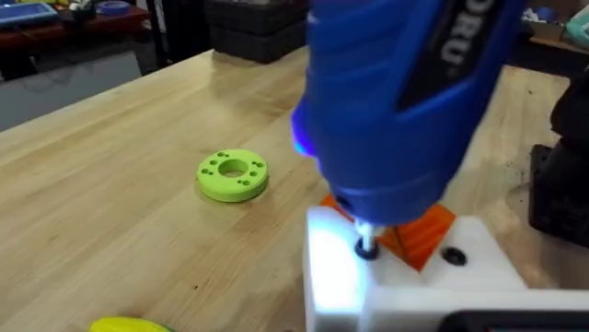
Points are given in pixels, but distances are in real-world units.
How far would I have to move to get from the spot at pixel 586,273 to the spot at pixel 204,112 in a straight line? 55.6 centimetres
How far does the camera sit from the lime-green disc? 44.8 centimetres
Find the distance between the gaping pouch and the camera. not found
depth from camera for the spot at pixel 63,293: 30.7 centimetres
